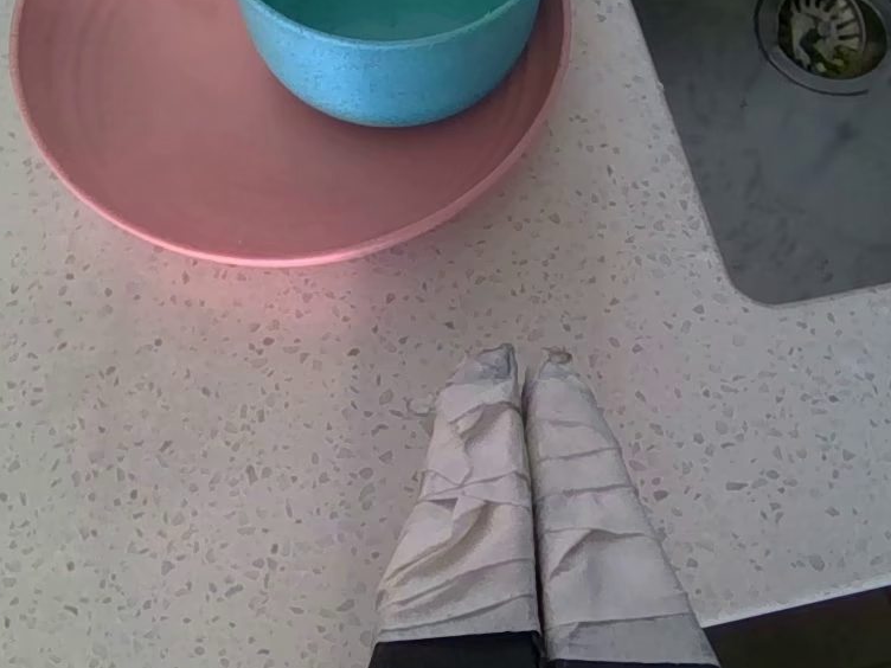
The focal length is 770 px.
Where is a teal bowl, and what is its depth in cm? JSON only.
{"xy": [391, 47], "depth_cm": 24.9}
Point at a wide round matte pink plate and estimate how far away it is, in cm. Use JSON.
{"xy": [238, 178], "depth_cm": 28.7}
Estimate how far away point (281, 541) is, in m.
0.259
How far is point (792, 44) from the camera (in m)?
0.324
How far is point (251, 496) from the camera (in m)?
0.263
